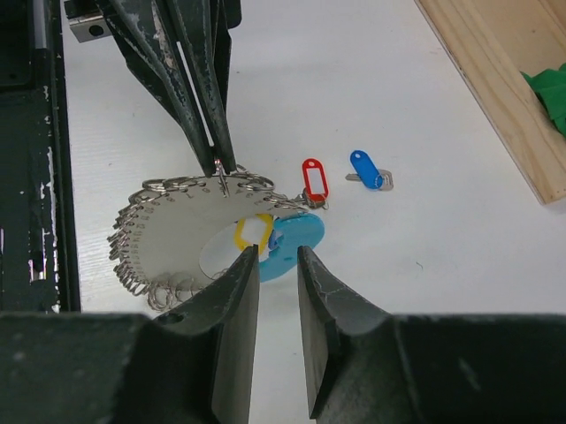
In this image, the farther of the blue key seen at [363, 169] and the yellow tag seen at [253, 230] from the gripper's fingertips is the blue key.
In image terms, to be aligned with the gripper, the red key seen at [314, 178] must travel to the left.
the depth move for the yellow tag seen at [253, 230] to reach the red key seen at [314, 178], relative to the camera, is farther
